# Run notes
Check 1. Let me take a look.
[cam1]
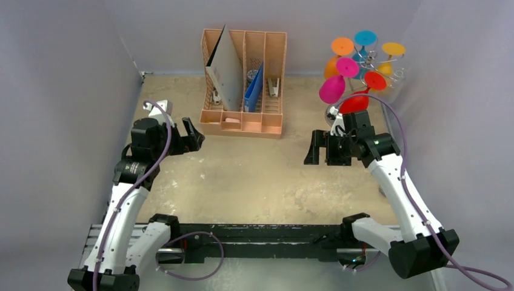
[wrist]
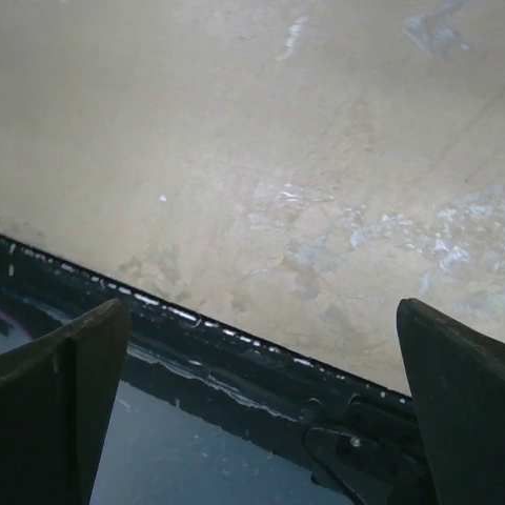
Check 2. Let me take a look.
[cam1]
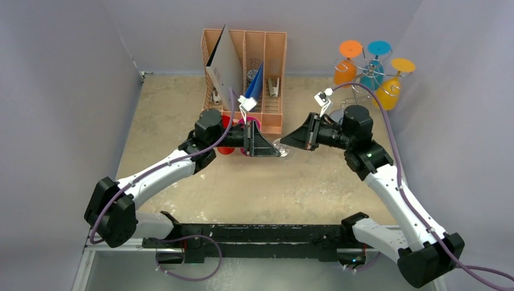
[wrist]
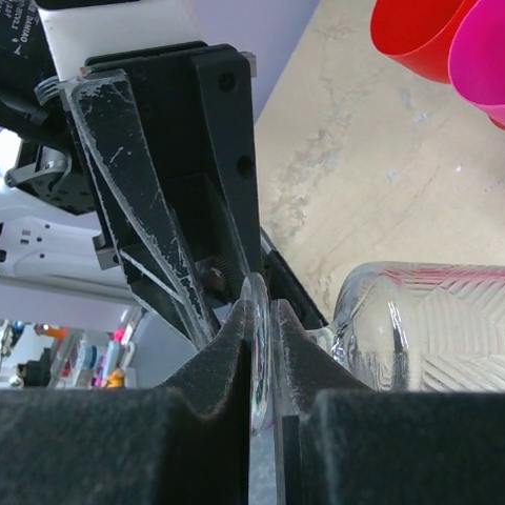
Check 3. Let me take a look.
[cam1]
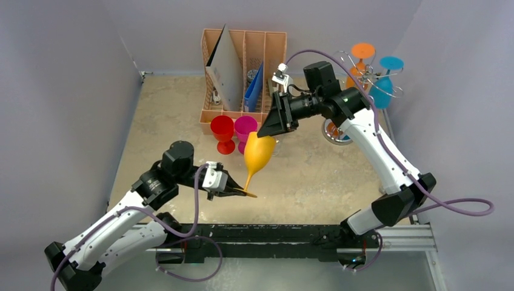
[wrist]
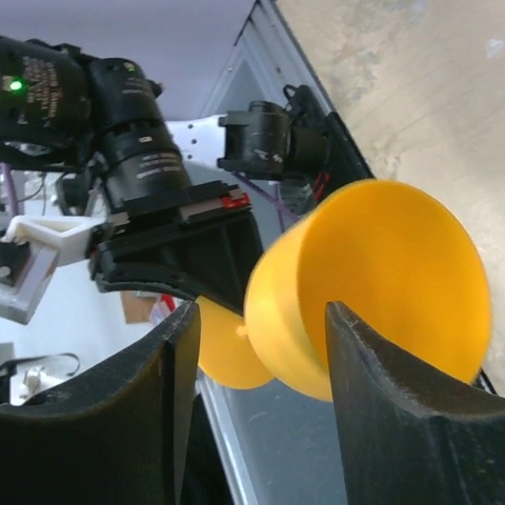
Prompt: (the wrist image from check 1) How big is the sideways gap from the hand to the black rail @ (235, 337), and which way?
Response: 0.026 m to the left

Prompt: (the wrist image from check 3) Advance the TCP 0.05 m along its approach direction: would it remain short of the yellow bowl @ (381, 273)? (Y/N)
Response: N

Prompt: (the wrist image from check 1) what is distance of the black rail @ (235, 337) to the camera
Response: 0.395 m

